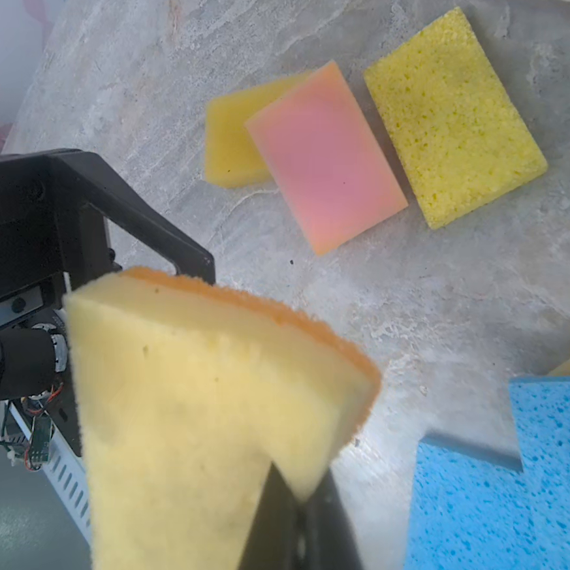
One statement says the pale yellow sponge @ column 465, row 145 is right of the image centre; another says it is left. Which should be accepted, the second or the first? the first
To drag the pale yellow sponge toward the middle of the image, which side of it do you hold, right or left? left
